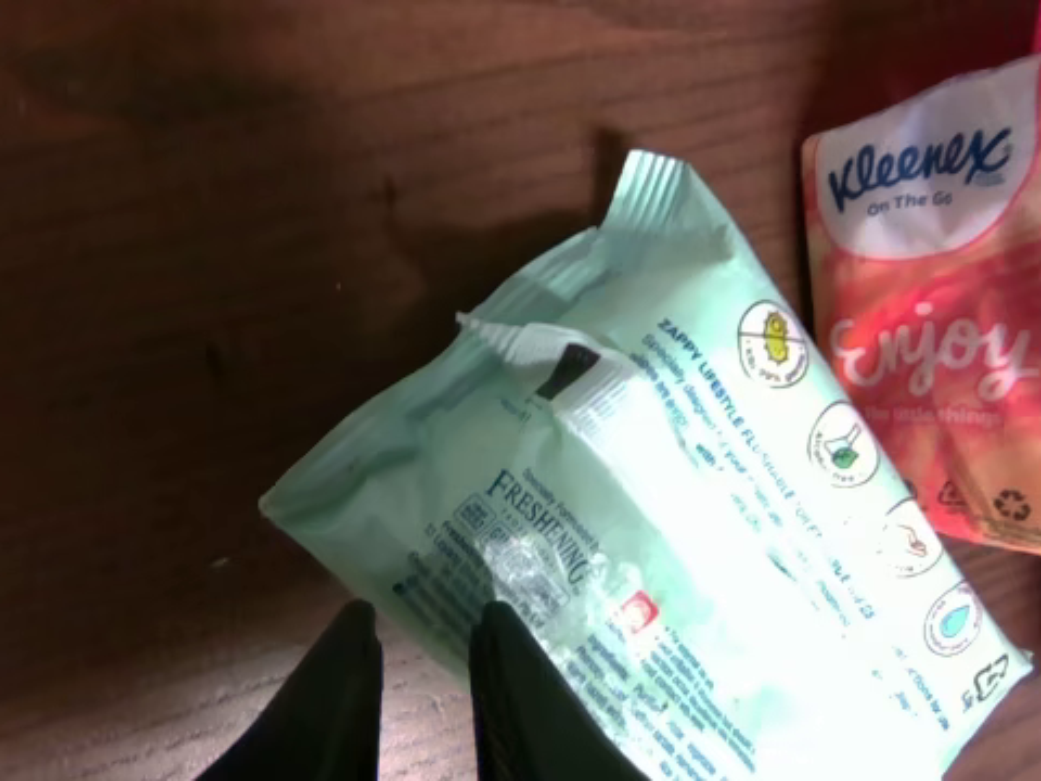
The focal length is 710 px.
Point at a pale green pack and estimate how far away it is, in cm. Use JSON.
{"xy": [619, 474], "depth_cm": 9.6}
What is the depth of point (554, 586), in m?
0.097
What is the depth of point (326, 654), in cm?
7.8
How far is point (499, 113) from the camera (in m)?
0.118
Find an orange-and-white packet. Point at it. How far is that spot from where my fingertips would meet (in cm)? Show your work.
Where the fingertips would meet: at (412, 640), depth: about 9.5 cm
Orange-and-white packet: at (957, 185), depth: about 10.6 cm
Forward = object depth - fingertip depth = 10.6 - 9.5 = 1.1 cm
Right of the fingertips: about 8.3 cm
Down from the fingertips: about -6.5 cm
Total distance = sqrt(forward^2 + right^2 + down^2) = sqrt(1.1^2 + 8.3^2 + (-6.5)^2) = 10.6 cm
